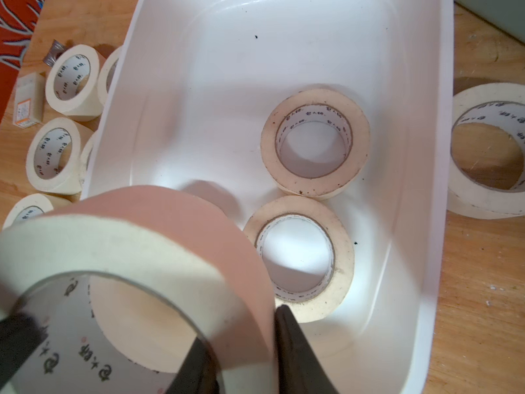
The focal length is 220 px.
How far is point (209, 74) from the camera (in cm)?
34.4
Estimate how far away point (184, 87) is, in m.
0.353
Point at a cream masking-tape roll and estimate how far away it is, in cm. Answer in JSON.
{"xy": [477, 203], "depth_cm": 19.5}
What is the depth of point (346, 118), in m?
0.239
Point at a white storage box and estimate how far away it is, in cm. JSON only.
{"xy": [202, 79], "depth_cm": 34.6}
